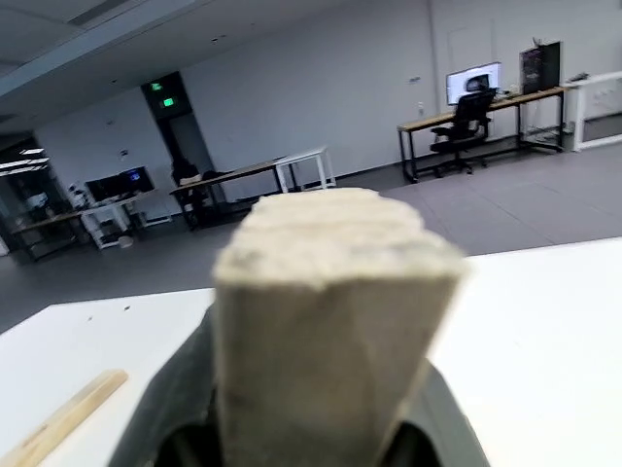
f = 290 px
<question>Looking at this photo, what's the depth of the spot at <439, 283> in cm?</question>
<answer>In camera coordinates, the spot at <439, 283> has a depth of 5.0 cm.</answer>
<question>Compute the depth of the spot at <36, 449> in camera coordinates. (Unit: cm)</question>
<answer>Seen from the camera, the spot at <36, 449> lies at a depth of 29.5 cm.</answer>
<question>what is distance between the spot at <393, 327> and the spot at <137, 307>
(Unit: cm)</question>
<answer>The vector from the spot at <393, 327> to the spot at <137, 307> has a length of 57.3 cm.</answer>
